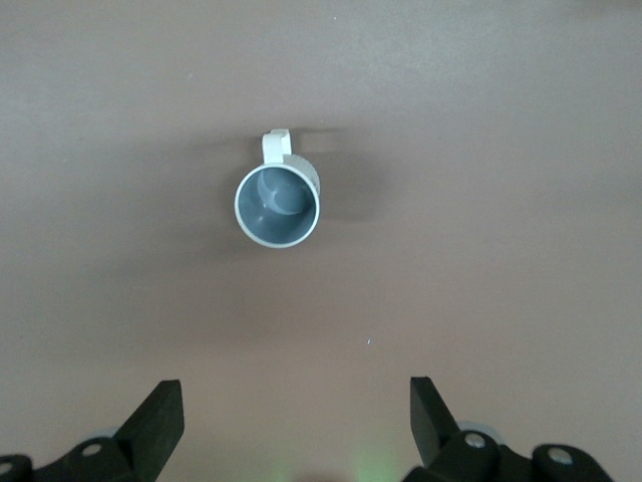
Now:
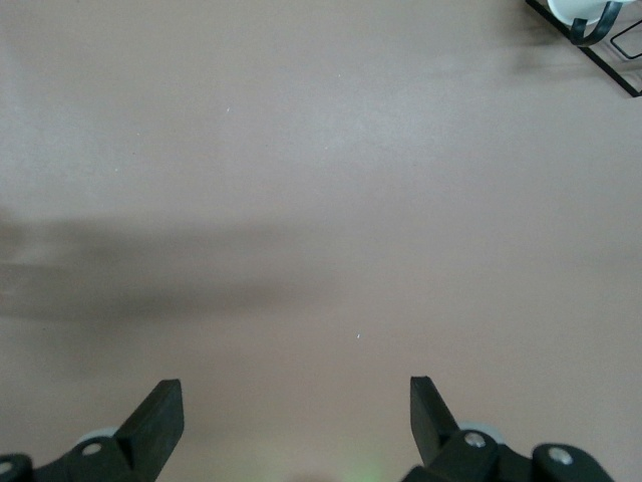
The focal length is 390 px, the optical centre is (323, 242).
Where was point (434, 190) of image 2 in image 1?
[465, 170]
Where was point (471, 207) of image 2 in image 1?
[514, 190]
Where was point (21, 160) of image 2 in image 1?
out of view
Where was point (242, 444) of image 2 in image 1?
[247, 445]
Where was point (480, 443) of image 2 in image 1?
on the gripper
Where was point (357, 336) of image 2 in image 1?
[368, 342]
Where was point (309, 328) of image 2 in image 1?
[312, 334]
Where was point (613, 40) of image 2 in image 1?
out of view
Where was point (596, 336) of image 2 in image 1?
out of view
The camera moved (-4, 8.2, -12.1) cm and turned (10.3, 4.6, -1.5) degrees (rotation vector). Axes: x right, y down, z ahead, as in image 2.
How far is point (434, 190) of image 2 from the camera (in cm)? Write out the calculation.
Same point in image 1: (465, 170)
Lens distortion: small
With the camera's turn undone = (465, 170) rotated by (-10.3, -4.6, 1.5) degrees = (429, 245)
Shift in y = 245 − 190 = 55 px
Pixels from centre = 245 − 242 = 3 px
Depth = (focal length × move down − pixels from centre × move ahead) / shift = (390 × 8.2 − 3 × (-12.1)) / 55 = (3198 − (-36.3)) / 55 = 3234.3 / 55 = 58.8 cm
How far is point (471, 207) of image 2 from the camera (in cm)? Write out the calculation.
Same point in image 1: (514, 190)
Lens distortion: small
With the camera's turn undone = (514, 190) rotated by (-10.3, -4.6, 1.5) degrees = (476, 265)
Shift in y = 265 − 207 = 58 px
Pixels from centre = 265 − 242 = 23 px
Depth = (focal length × move down − pixels from centre × move ahead) / shift = (390 × 8.2 − 23 × (-12.1)) / 58 = (3198 − (-278.3)) / 58 = 3476.3 / 58 = 59.9 cm
